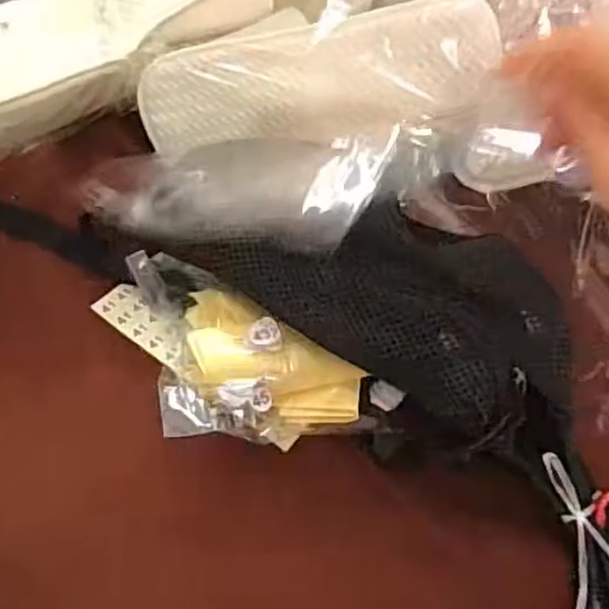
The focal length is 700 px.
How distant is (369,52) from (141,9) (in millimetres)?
160

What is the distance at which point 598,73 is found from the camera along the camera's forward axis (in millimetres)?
301

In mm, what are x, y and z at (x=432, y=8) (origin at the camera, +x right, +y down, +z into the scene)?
(74, -179, 440)

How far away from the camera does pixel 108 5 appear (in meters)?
0.511

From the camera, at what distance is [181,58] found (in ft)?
1.520

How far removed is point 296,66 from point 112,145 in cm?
16.3

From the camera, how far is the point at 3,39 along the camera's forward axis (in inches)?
19.48

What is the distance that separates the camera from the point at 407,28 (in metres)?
0.449

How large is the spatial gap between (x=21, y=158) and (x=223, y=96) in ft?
0.553

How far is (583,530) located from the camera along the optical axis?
366 millimetres

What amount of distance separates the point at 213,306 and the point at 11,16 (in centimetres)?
28.4

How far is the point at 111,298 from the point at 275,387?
139mm

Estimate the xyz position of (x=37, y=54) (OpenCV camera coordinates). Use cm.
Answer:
(-21.0, -19.5, 52.3)

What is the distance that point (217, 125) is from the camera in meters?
0.488

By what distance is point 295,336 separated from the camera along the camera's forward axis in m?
0.401

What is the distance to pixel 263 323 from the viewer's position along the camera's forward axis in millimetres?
400

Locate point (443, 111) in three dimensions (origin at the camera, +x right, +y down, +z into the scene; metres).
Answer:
(0.086, -0.124, 0.470)
